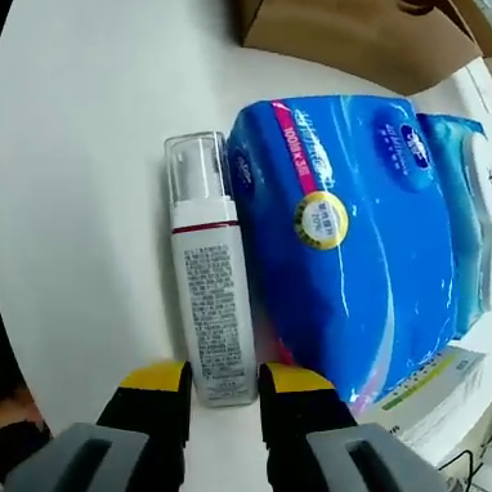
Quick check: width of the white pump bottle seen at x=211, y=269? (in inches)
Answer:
Just about 1.1 in.
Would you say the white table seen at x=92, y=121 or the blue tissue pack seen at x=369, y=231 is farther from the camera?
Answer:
I think the white table.
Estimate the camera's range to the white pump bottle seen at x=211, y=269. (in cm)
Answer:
Close to 10.4 cm.
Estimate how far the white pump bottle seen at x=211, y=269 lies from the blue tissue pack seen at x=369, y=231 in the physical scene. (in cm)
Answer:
I get 6.0 cm.
